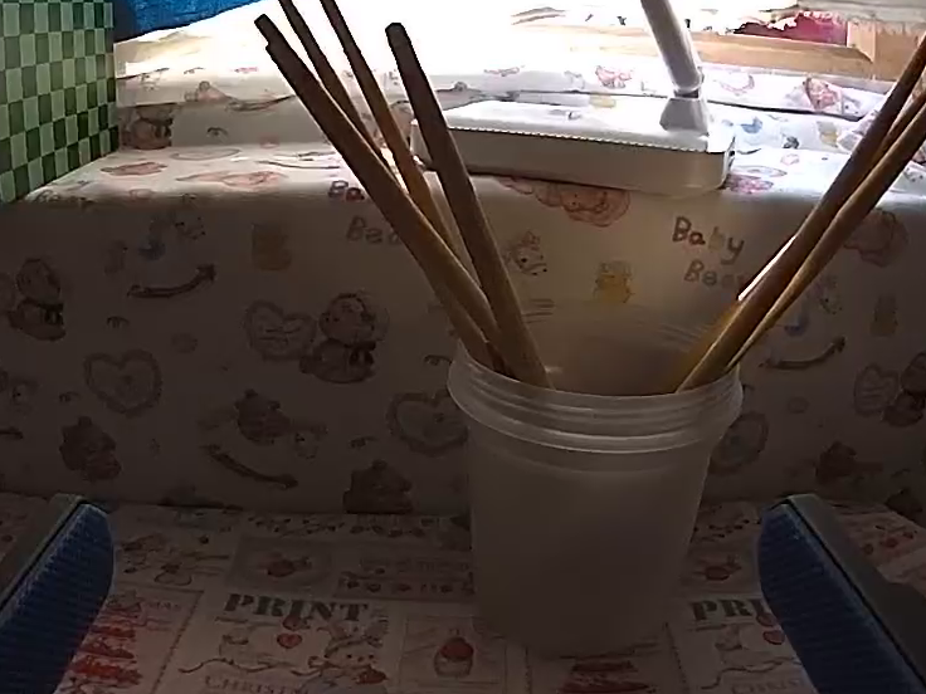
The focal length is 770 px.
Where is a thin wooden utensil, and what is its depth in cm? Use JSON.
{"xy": [764, 287], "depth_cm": 21.1}
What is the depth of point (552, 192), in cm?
29.0
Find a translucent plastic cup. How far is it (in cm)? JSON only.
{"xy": [581, 485], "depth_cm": 21.9}
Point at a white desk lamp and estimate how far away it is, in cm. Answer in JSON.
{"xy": [624, 146], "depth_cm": 27.9}
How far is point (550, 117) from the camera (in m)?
0.317
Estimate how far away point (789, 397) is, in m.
0.313
